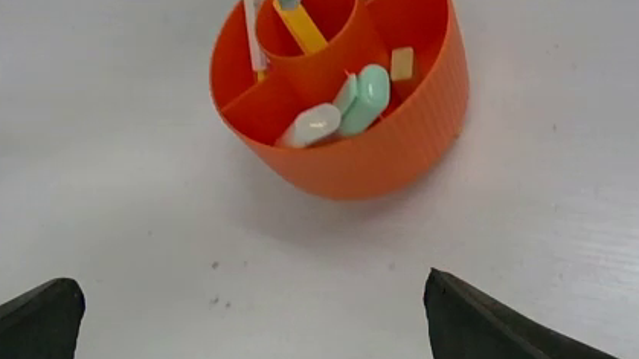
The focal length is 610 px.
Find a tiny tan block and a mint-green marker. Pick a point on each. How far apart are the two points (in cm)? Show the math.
Tiny tan block: at (403, 57), depth: about 35.9 cm
Mint-green marker: at (369, 92), depth: about 28.0 cm
Gap in the image plane: about 4.9 cm
Depth gap = 35.9 - 28.0 = 7.9 cm
Straight-line distance = sqrt(gap in the image plane^2 + depth gap^2) = sqrt(4.9^2 + 7.9^2) = 9.3 cm
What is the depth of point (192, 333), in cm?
42.1
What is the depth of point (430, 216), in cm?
37.9
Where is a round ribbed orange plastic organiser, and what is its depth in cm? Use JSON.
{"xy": [369, 164], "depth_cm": 33.4}
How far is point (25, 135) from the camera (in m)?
0.59
